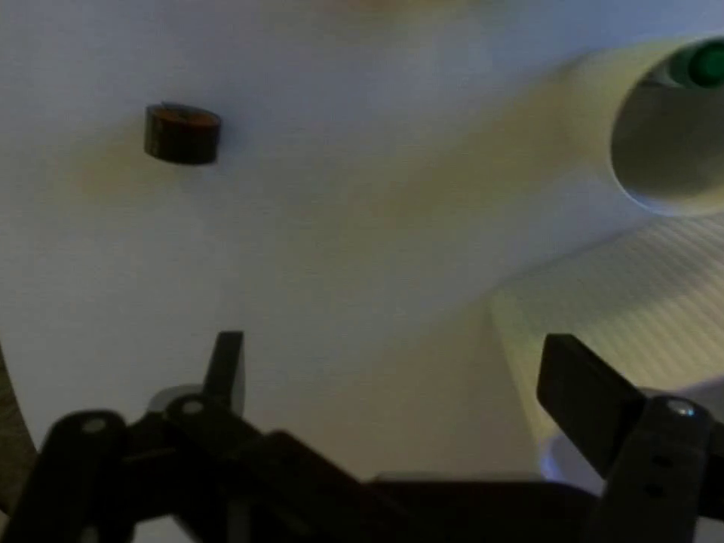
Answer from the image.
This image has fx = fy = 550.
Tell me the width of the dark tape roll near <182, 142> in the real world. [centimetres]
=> 4.6 cm.
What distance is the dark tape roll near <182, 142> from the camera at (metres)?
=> 0.348 m.
